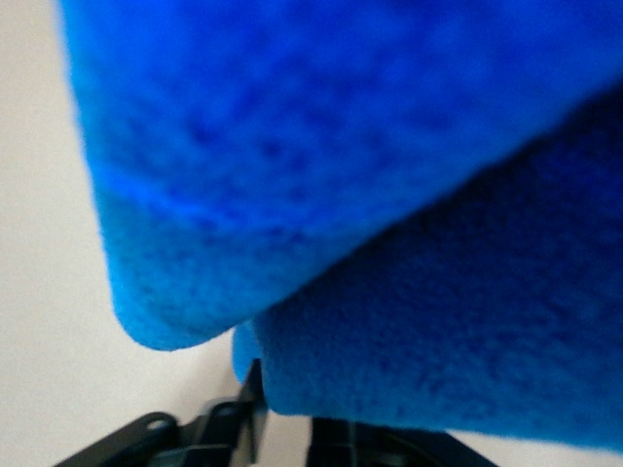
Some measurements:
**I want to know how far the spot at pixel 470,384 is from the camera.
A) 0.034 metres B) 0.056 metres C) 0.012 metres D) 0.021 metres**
B) 0.056 metres

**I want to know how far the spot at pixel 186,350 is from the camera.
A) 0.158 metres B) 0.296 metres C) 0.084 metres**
B) 0.296 metres

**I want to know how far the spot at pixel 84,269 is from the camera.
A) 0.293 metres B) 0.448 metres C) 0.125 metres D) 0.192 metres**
A) 0.293 metres

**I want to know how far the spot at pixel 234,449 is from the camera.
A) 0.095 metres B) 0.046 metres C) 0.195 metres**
A) 0.095 metres

